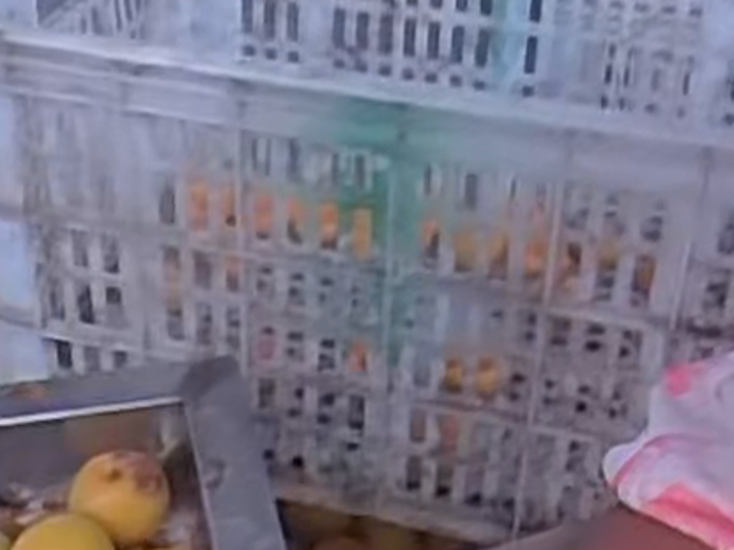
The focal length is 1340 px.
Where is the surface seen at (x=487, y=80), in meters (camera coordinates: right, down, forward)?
(0.087, -0.140, 0.977)

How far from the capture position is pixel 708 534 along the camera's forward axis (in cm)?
36.9

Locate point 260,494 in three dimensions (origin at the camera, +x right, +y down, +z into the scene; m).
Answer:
(-0.043, 0.089, 0.540)

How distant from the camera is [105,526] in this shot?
0.550 meters

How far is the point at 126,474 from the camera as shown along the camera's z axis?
1.813 feet

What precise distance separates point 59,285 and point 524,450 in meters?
0.269

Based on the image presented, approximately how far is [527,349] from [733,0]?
1.169 ft

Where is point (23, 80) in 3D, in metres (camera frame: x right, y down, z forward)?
(-0.167, -0.094, 0.655)

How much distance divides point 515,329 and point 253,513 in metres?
0.207

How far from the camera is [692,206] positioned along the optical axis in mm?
617

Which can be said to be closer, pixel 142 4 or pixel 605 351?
pixel 605 351

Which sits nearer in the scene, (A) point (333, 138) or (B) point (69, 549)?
(B) point (69, 549)

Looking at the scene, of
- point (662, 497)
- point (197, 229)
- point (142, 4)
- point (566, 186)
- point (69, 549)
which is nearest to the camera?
point (662, 497)

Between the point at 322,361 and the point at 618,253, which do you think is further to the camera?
the point at 322,361

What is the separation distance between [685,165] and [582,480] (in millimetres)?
199

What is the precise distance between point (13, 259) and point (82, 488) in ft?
0.726

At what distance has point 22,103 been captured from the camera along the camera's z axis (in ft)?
2.187

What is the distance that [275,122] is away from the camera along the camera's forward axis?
2.097ft

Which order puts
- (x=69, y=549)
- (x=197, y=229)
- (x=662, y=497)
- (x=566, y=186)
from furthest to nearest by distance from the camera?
1. (x=197, y=229)
2. (x=566, y=186)
3. (x=69, y=549)
4. (x=662, y=497)

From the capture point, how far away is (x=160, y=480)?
561 millimetres

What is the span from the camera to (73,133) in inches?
26.63

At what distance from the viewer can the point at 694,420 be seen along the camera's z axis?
0.404 metres

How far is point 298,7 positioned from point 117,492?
52.6 cm
